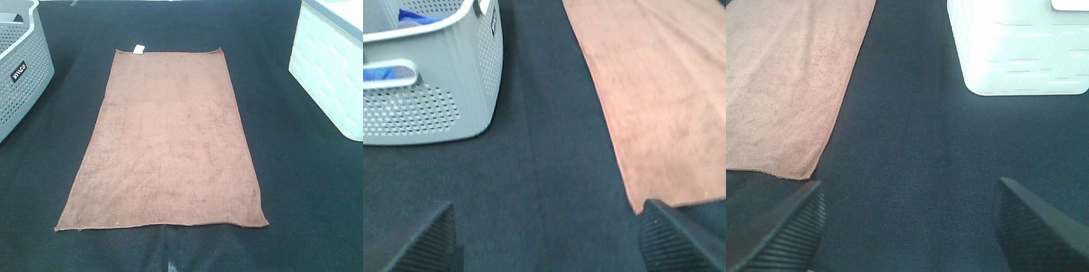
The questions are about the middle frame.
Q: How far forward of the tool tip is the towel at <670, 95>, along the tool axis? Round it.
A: Around 40 centimetres to go.
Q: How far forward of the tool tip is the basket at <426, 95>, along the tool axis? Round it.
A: Around 28 centimetres to go.
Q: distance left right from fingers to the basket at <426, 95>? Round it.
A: Should be 14 centimetres to the left.
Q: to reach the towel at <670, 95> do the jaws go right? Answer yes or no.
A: Yes.
